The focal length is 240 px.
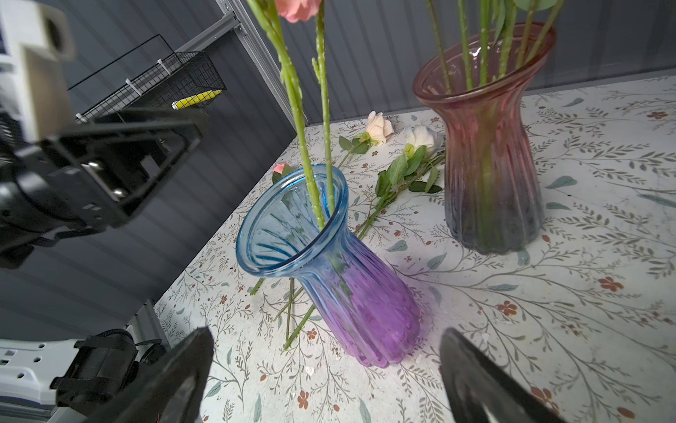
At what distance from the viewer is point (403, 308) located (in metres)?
0.25

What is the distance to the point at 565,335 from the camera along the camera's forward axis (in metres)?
0.23

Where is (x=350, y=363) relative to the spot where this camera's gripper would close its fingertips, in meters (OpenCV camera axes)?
(0.033, 0.138, 0.209)

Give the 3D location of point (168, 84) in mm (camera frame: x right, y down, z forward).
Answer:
(-410, -299, 620)

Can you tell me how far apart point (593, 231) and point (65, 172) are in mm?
484

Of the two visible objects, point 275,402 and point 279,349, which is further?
point 279,349

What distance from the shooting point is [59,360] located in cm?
33.1

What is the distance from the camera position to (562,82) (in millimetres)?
439

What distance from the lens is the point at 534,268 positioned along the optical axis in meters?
0.27

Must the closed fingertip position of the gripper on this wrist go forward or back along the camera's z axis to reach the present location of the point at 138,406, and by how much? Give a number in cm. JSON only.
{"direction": "back", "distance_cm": 3.6}

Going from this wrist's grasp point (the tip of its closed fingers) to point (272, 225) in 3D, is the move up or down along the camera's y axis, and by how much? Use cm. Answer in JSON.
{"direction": "up", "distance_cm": 3.4}

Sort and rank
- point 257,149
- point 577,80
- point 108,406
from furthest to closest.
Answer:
point 257,149 → point 577,80 → point 108,406

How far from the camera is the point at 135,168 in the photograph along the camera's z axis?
0.578 feet

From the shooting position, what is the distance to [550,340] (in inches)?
8.99

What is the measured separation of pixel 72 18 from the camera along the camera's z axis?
0.50m

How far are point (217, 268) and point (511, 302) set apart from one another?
1.893 feet

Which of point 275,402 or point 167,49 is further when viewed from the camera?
point 167,49

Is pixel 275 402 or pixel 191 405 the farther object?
pixel 275 402

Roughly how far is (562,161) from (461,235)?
7.44 inches

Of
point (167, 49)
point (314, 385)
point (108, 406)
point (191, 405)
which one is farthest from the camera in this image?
point (167, 49)

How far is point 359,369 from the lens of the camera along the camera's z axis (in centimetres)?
29.4

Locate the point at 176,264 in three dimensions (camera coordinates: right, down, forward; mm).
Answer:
(-443, 164, 706)

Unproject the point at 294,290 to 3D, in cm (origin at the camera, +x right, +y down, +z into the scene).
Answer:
(-5.6, 14.2, 42.5)

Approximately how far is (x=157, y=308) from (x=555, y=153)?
2.844ft

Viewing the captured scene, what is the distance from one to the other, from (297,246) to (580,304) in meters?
0.28

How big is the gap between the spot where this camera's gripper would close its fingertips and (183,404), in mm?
49

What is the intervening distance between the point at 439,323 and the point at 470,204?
0.14 meters
